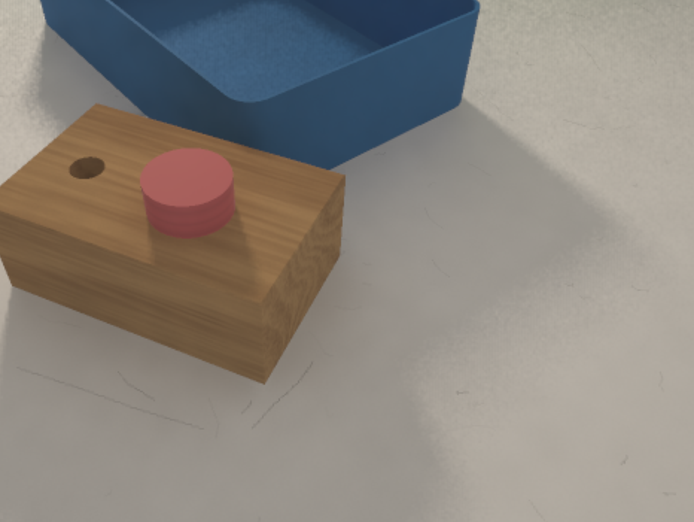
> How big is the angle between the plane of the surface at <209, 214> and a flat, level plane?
Roughly 90 deg.
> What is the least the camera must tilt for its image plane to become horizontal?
Roughly 45 deg.
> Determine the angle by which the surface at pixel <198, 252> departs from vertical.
Roughly 90 deg.
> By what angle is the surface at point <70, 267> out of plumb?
Roughly 0 deg.
